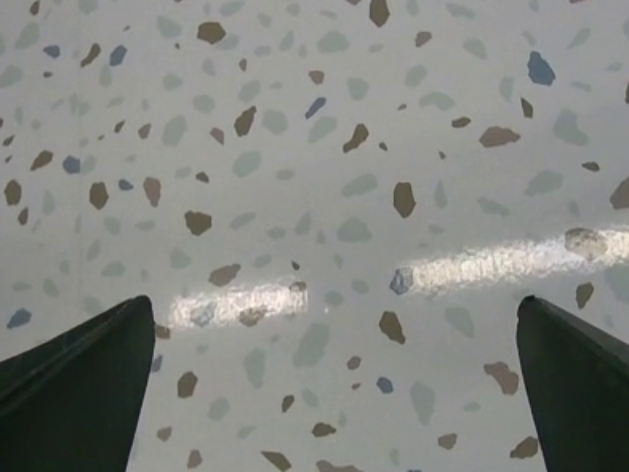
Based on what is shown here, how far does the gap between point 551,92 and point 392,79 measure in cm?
8.9

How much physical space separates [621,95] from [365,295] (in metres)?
0.172

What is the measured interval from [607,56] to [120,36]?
312 mm

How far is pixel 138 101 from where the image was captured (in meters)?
0.422

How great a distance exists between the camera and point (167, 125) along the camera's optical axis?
0.410 meters

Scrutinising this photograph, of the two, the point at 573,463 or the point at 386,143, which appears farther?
the point at 386,143

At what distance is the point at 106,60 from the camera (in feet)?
1.435

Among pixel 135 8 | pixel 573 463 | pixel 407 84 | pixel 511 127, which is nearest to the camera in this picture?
pixel 573 463

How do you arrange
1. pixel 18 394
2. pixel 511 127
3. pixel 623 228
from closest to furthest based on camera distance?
1. pixel 18 394
2. pixel 623 228
3. pixel 511 127

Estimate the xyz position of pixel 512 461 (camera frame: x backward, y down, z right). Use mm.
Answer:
(-306, 112, 98)

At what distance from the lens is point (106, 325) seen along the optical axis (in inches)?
4.80

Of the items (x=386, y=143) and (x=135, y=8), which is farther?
(x=135, y=8)

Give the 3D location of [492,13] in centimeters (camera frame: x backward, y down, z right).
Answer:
(-35.5, -12.7, 10.1)

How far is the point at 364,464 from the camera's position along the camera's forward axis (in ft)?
1.080

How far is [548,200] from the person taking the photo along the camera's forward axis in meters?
0.325

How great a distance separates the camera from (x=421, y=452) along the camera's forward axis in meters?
0.321

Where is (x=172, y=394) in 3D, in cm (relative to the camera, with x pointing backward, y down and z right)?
(-37.2, 9.3, -8.3)

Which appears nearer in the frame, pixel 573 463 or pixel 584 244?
pixel 573 463

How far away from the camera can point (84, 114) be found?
1.425 ft

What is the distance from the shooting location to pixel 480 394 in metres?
0.317

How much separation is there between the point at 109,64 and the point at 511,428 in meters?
0.344

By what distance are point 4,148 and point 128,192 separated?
114 mm
